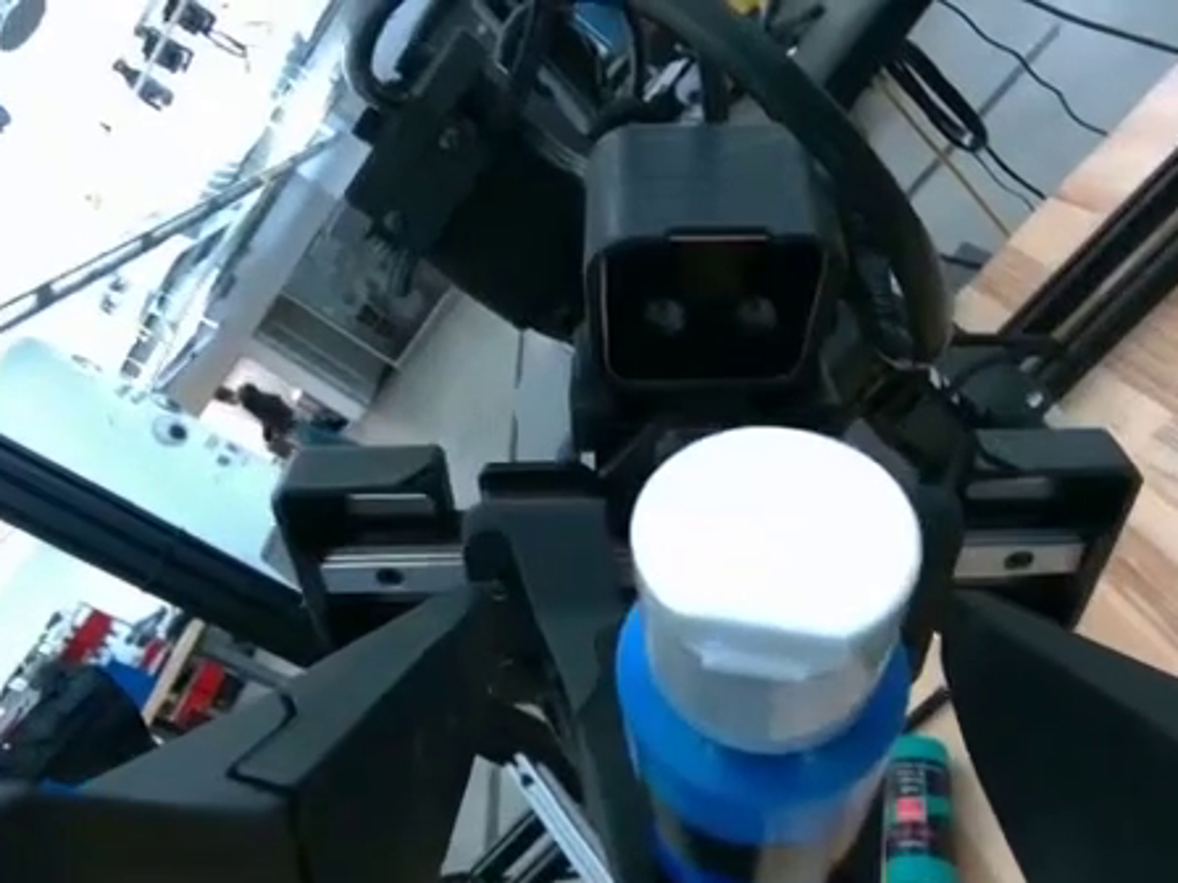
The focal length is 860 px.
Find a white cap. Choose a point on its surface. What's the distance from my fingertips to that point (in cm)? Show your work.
Where the fingertips would meet: pixel (722, 622), depth ≈ 10.9 cm
White cap: pixel (777, 526), depth ≈ 7.7 cm
Forward = object depth − fingertip depth = 7.7 − 10.9 = -3.2 cm
Right of the fingertips ≈ 0.2 cm
Down from the fingertips ≈ -1.4 cm
Total distance = √(forward² + right² + down²) = √((-3.2)² + 0.2² + (-1.4)²) = 3.5 cm
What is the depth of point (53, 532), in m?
0.50
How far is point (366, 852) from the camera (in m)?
0.07
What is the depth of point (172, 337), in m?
4.28
